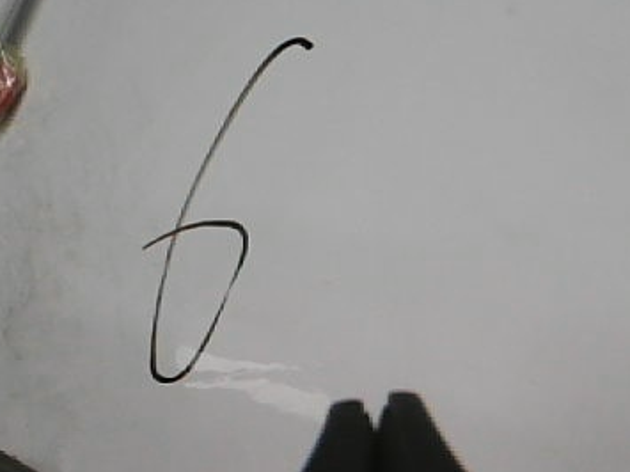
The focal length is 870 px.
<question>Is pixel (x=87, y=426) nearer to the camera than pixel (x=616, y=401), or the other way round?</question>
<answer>Pixel (x=616, y=401).</answer>
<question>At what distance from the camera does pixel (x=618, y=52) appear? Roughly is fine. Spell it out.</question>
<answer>Two hundred sixty-six millimetres.</answer>
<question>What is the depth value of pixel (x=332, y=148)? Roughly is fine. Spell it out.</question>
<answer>Three hundred fourteen millimetres.</answer>
